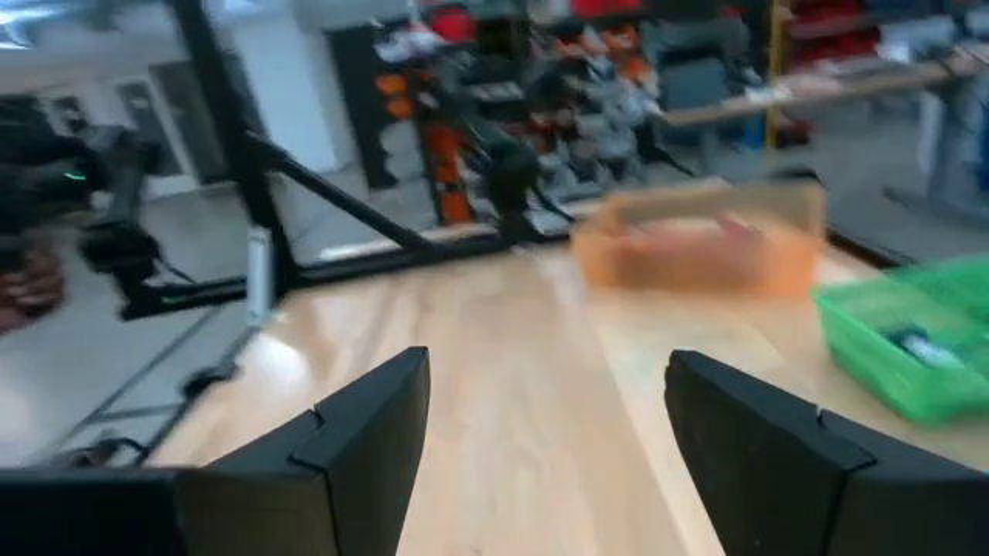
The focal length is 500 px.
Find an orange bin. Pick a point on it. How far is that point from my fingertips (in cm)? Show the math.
Where the fingertips would meet: at (546, 364), depth ≈ 10.9 cm
Orange bin: at (705, 237), depth ≈ 51.8 cm
Forward = object depth - fingertip depth = 51.8 - 10.9 = 40.9 cm
Right of the fingertips ≈ 20.6 cm
Down from the fingertips ≈ -6.3 cm
Distance = sqrt(forward^2 + right^2 + down^2) = sqrt(40.9^2 + 20.6^2 + (-6.3)^2) = 46.2 cm
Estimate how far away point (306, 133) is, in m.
4.601
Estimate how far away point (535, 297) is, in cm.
61.5
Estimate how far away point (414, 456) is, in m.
0.093
